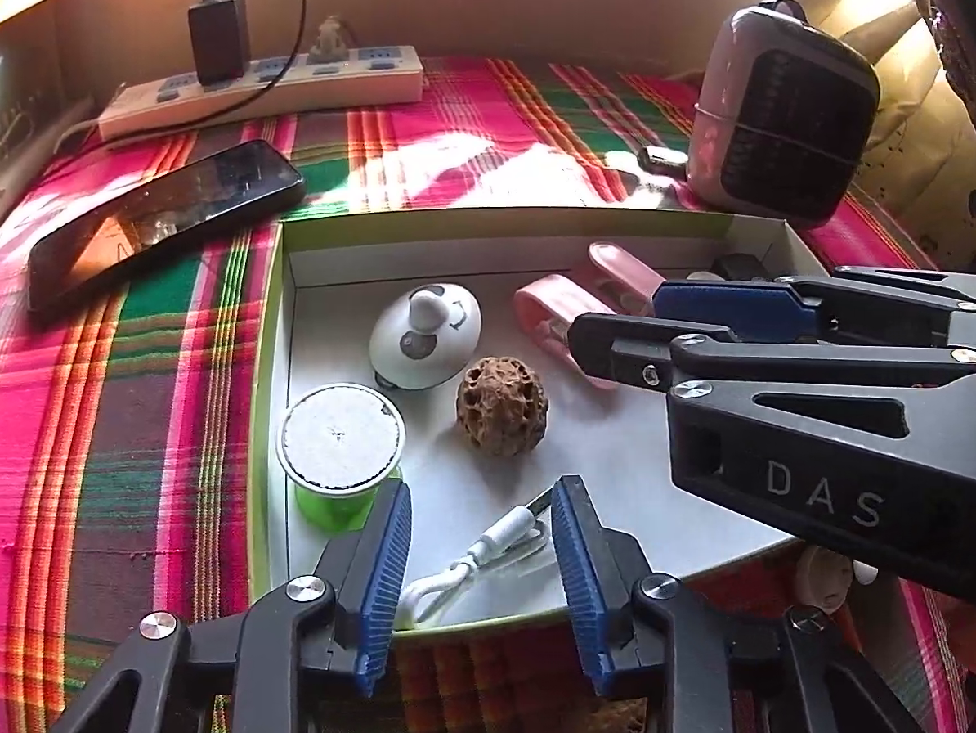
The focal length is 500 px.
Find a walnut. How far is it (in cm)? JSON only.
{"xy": [499, 395], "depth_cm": 14.6}
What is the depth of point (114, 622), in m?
0.111
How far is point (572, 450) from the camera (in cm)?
16.8
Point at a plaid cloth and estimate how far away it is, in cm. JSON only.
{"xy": [68, 484], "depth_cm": 13.6}
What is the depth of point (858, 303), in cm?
11.2
